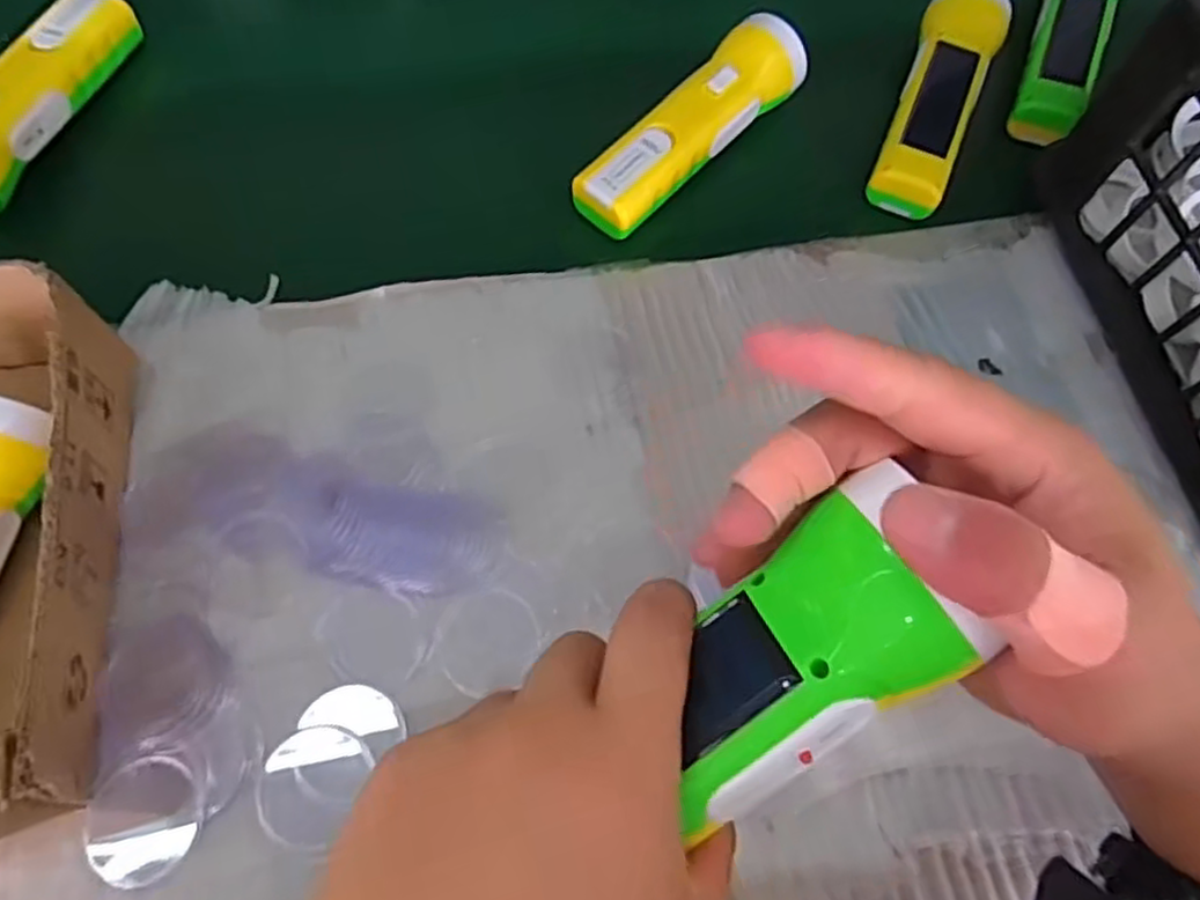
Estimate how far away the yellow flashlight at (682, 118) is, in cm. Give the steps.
Edges: (590, 222), (796, 31)
Real span ≈ 16.4 cm
Span in the image = √((796 - 590)² + (222 - 31)²) = 281 px
Focal length ≈ 800 px
Distance from the camera = focal length × real span / span in the image = 800 × 16.4 / 281 = 46.7 cm
